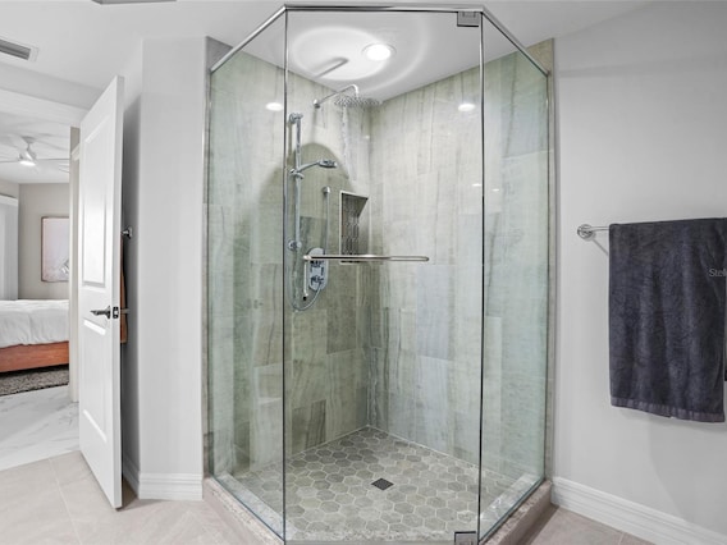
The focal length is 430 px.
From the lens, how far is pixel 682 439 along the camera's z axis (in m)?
1.81

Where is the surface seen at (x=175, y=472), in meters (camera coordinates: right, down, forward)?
(-0.93, 0.99, 2.07)

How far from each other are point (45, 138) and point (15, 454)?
3.21m

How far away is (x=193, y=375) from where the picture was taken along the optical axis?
208cm

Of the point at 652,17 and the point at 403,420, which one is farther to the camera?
the point at 403,420

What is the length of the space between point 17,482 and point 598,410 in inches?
116

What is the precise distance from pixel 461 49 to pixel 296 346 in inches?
59.0

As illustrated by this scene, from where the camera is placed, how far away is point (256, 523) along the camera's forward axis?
1.71m

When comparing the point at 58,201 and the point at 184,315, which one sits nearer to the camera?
the point at 184,315

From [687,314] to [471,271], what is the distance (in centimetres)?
84

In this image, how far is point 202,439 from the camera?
6.77ft

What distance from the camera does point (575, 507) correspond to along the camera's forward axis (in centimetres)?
206

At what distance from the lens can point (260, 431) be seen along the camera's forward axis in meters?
1.86

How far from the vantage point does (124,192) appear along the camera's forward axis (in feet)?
7.46

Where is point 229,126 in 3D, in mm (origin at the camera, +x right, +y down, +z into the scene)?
(-629, -686, 1972)

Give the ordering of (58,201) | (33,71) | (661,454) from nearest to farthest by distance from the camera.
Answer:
(661,454)
(33,71)
(58,201)

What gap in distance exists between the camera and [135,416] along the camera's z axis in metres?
2.14

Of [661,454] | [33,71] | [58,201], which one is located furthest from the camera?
[58,201]

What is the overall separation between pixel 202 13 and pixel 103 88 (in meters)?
1.23

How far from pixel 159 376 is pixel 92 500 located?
0.67 m

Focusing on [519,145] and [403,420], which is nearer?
[519,145]

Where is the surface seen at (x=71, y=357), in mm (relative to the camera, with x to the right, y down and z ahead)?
(-2372, 690, 3353)

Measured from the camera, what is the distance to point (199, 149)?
207 centimetres
